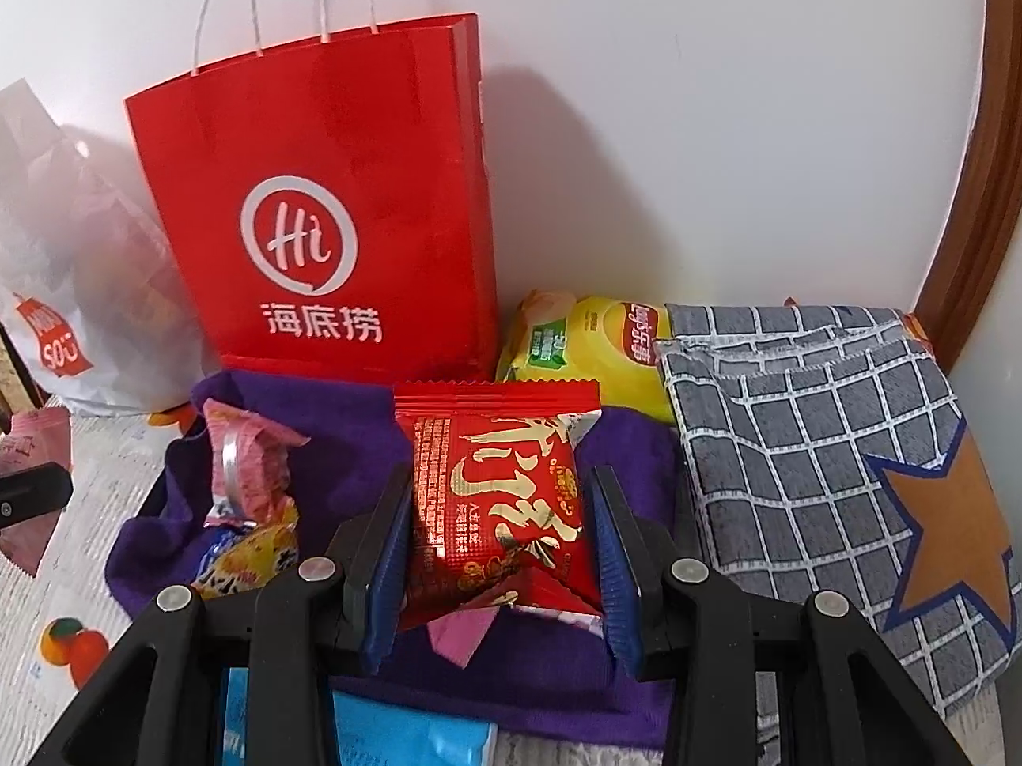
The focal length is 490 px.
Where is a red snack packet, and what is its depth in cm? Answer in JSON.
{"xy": [500, 531], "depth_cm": 9.2}
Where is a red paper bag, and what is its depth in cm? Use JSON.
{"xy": [316, 174], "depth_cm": 24.8}
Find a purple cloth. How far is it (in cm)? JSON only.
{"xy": [543, 677], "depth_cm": 21.9}
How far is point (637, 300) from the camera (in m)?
0.419
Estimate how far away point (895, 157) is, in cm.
30.3
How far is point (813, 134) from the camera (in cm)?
30.8
